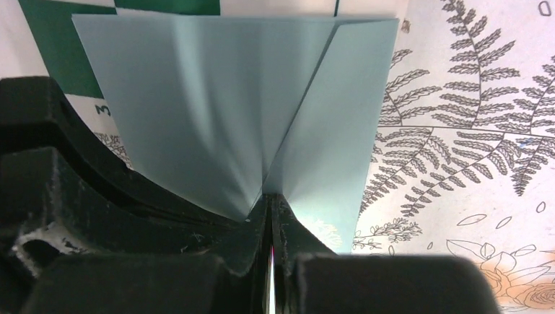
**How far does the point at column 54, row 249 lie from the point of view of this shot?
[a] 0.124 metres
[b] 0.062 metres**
b

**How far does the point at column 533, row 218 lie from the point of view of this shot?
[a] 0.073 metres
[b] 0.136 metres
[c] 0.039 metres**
b

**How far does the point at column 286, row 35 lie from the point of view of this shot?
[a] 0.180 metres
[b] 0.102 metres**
b

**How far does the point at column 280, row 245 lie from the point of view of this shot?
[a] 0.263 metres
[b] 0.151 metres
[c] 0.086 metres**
c

